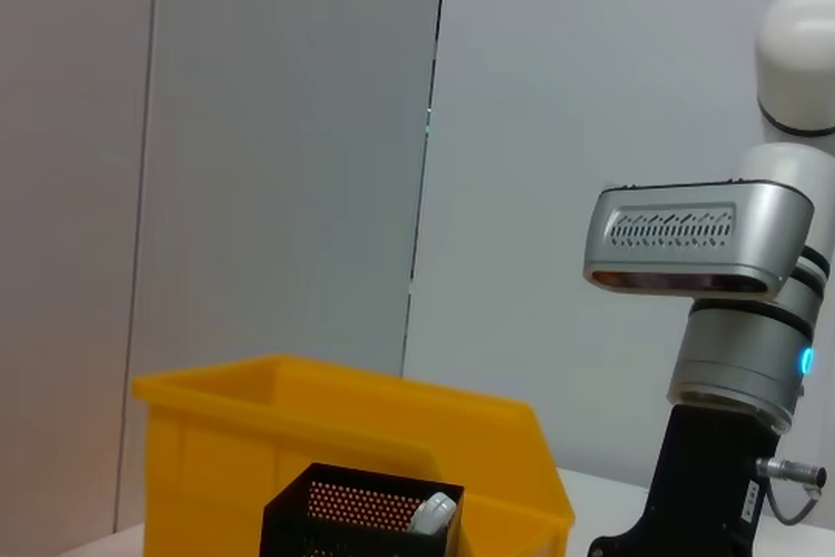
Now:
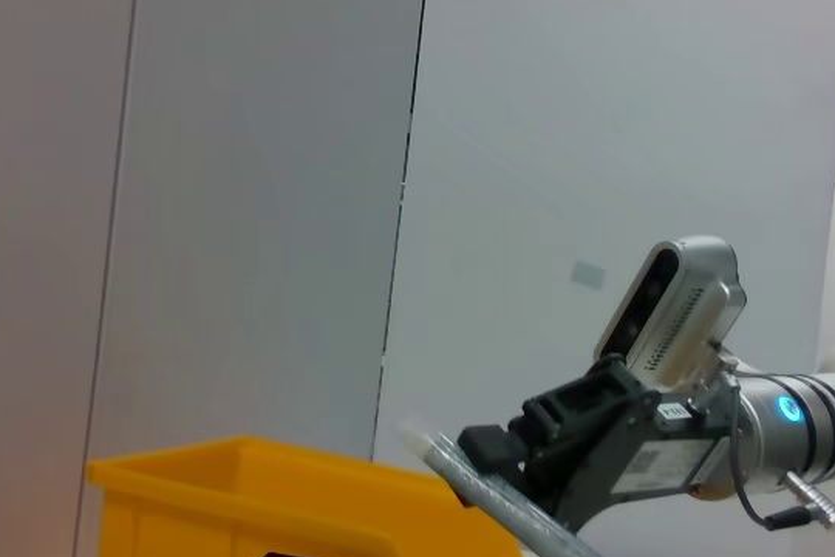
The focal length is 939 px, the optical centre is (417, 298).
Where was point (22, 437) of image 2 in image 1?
[66, 356]
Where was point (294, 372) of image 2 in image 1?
[325, 293]
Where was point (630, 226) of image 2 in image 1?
[661, 142]
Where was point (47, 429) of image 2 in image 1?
[89, 348]
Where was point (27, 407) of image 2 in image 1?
[69, 327]
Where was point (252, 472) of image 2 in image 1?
[290, 389]
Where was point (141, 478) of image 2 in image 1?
[185, 394]
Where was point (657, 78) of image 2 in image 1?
out of view
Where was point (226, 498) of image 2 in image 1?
[268, 412]
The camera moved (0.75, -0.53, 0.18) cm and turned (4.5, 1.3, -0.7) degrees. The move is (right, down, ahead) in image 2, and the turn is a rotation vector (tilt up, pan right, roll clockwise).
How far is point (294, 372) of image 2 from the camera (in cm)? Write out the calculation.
Same point in image 1: (325, 293)
Lens distortion: small
Without the rotation = (325, 293) rotated by (-4.5, -1.3, 0.7) degrees = (303, 366)
Disparity in x = 303 - 294 = 9 px, too small to triangulate
Estimated depth ≈ 81.3 cm
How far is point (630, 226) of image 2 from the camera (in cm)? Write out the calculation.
Same point in image 1: (661, 142)
Lens distortion: small
Without the rotation = (661, 142) rotated by (-4.5, -1.3, 0.7) degrees = (638, 220)
Disparity in x = 638 - 630 = 8 px, too small to triangulate
Estimated depth ≈ 88.8 cm
